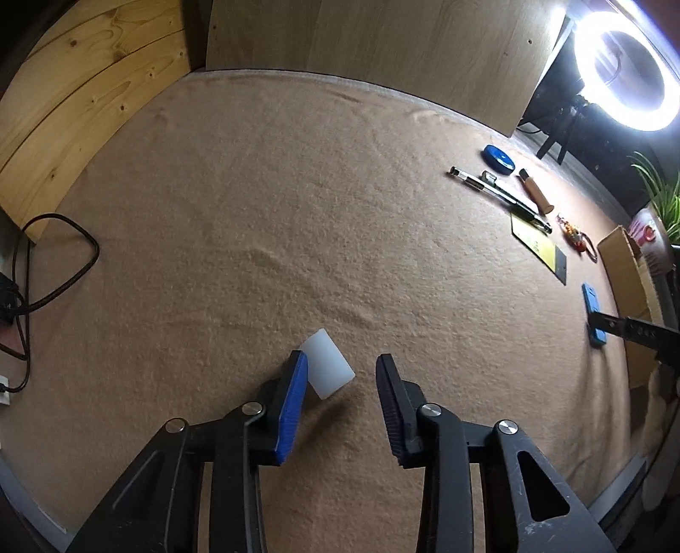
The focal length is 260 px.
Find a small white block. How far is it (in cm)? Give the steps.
Location: (330, 362)
Edge pixels: (305, 339), (339, 388)
Size in pixels = √((339 - 305)² + (388 - 339)²) = 60 px
True size ≈ 3.0 cm
Distance from the camera = focal length · true size / size in pixels = 260 · 3.0 / 60 = 13.0 cm
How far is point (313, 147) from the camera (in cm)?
20.6
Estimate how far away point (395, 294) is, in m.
0.160
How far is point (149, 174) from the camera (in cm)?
16.4
